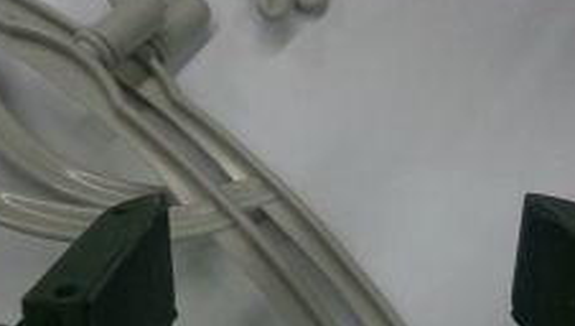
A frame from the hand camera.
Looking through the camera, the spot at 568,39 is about 219 millimetres away.
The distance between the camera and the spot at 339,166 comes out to 182 millimetres.
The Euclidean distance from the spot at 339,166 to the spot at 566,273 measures 102 millimetres.
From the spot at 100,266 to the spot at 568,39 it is 209 millimetres.
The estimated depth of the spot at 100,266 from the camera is 74 millimetres.
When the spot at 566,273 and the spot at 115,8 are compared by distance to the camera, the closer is the spot at 566,273.
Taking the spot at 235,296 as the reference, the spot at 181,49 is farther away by 32 millimetres.
